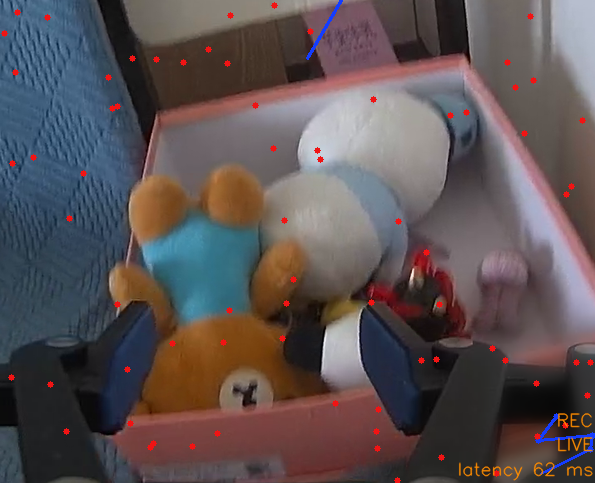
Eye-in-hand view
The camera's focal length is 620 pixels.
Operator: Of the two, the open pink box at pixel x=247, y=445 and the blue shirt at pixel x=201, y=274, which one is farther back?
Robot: blue shirt
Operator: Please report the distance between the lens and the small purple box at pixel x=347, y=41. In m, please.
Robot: 1.229
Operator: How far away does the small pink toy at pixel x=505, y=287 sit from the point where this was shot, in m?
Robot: 0.449
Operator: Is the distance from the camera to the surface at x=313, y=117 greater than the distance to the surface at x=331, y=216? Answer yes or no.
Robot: yes
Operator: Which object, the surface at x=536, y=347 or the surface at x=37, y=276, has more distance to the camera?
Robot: surface at x=37, y=276
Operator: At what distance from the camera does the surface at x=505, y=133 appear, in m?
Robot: 0.456
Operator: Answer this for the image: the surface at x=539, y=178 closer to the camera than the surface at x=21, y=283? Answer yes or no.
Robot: yes
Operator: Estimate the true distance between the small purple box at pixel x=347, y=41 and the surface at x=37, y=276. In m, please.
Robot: 0.861
